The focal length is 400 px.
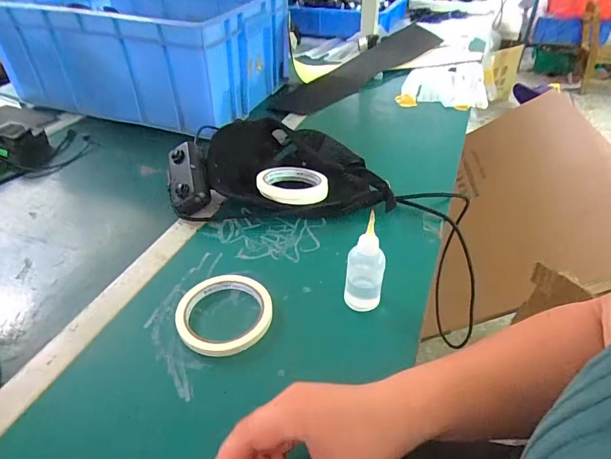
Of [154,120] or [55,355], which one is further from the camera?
[154,120]

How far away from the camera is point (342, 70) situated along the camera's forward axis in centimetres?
97.0

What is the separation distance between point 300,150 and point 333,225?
0.14 m

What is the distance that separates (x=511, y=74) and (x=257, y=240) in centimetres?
231.3

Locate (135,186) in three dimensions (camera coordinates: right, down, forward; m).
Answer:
(-0.272, -0.069, 0.647)

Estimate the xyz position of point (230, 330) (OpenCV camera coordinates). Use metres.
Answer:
(-0.078, 0.104, 0.417)

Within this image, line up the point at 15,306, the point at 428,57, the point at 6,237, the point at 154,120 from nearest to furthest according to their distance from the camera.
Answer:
1. the point at 15,306
2. the point at 6,237
3. the point at 154,120
4. the point at 428,57

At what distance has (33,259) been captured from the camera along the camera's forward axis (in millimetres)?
499

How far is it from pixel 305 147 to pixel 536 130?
106.2cm

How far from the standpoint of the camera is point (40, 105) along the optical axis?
0.84 m

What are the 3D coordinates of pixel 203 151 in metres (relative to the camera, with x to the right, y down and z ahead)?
(-0.144, -0.110, 0.571)

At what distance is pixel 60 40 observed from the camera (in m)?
0.71

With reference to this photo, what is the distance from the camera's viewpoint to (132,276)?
465 mm

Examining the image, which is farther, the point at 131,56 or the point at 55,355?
the point at 131,56

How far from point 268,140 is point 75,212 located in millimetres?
295

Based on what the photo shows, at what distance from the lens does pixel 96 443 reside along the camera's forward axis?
1.058 feet

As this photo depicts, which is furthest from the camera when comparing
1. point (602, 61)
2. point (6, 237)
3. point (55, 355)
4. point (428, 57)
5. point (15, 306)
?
point (602, 61)

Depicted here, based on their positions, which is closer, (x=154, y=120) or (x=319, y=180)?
(x=319, y=180)

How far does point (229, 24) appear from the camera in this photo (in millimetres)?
670

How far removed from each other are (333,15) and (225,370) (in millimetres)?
1092

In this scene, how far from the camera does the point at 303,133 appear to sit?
61.8 centimetres

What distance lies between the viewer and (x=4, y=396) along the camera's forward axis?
13.92 inches

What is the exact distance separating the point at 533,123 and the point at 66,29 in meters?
1.33
